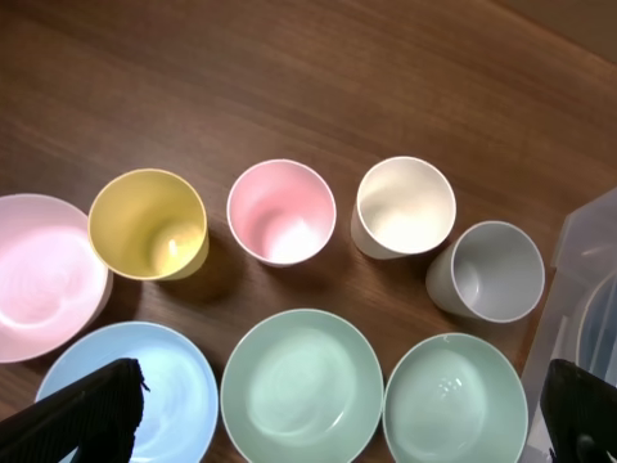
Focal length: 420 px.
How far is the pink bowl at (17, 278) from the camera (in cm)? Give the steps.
Real size ≈ 12.7 cm
Edge pixels: (21, 194), (21, 360)
Apparent size = 360 − 194 = 166 px
Distance = focal length × real size ÷ apparent size = 420 × 12.7 ÷ 166 = 32.1 cm
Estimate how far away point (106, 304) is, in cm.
34.2
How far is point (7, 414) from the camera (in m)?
0.310
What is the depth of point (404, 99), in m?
0.431
